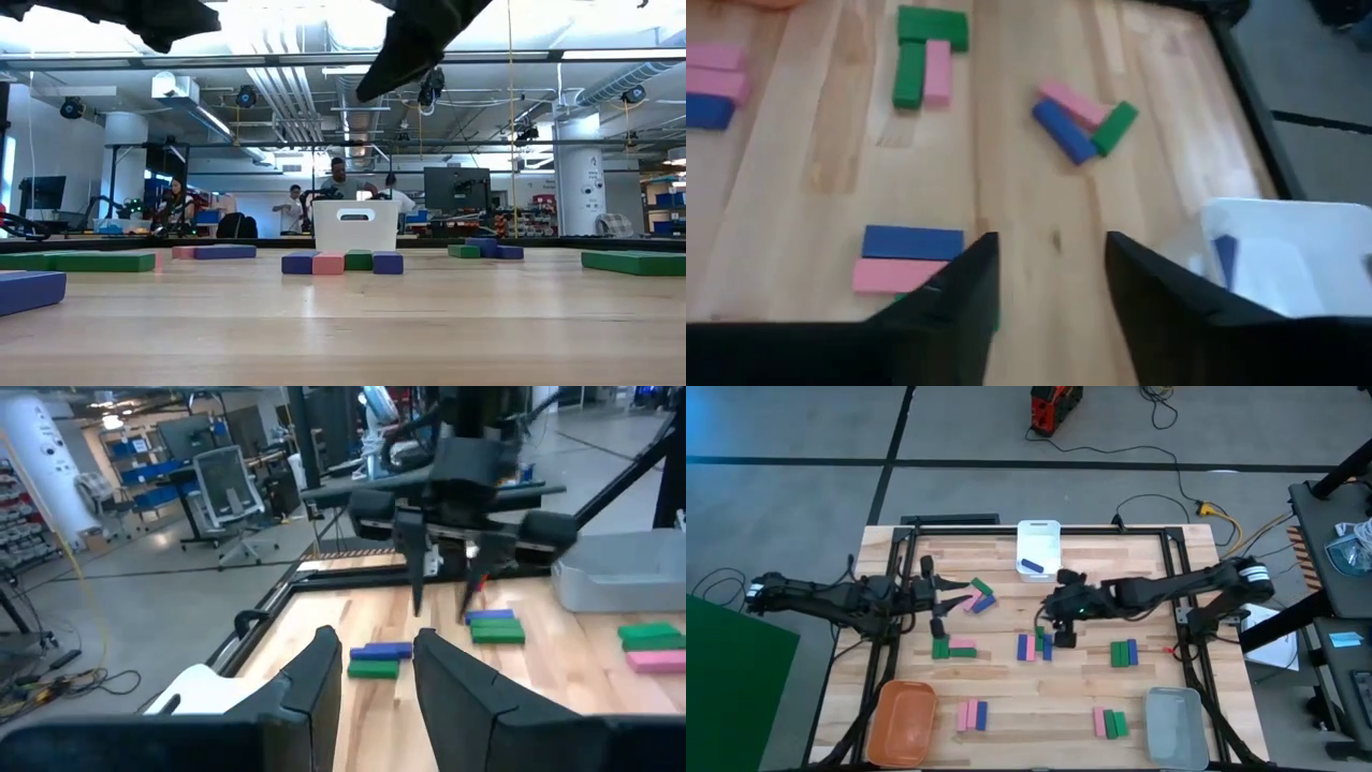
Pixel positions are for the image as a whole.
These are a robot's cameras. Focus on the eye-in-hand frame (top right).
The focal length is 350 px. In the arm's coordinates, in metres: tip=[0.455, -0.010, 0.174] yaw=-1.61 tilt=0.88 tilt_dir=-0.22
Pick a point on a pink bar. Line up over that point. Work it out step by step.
Pink bar: at (898, 276)
Spot straight below the gripper: (989, 326)
Gap right in the picture: about -0.070 m
Gap up in the picture: about 0.030 m
Picture right, in the arm's axes = (cos(yaw), sin(yaw)) = (cos(-1.61), sin(-1.61)) = (-0.039, -0.999)
Picture up, in the arm's axes = (-sin(yaw), cos(yaw)) = (0.999, -0.039)
Move = gap right * picture right + gap up * picture up = -0.070 * (-0.039, -0.999) + 0.030 * (0.999, -0.039) = (0.033, 0.069) m
Goal = tip + move = (0.455, -0.010) + (0.033, 0.069) = (0.488, 0.059) m
Length of the move = sqrt(0.033^2 + 0.069^2) = 0.076 m
Lined up already (within 0.02 m)? 0.076 >= 0.02, so no
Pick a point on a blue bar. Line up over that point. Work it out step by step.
Blue bar: at (912, 241)
Spot straight below the gripper: (989, 326)
Gap right in the picture: about -0.064 m
Gap up in the picture: about 0.058 m
Picture right, in the arm's axes = (cos(yaw), sin(yaw)) = (cos(-1.61), sin(-1.61)) = (-0.039, -0.999)
Picture up, in the arm's axes = (-sin(yaw), cos(yaw)) = (0.999, -0.039)
Move = gap right * picture right + gap up * picture up = -0.064 * (-0.039, -0.999) + 0.058 * (0.999, -0.039) = (0.060, 0.062) m
Goal = tip + move = (0.455, -0.010) + (0.060, 0.062) = (0.515, 0.052) m
Length of the move = sqrt(0.060^2 + 0.062^2) = 0.086 m
Lined up already (within 0.02 m)? 0.086 >= 0.02, so no
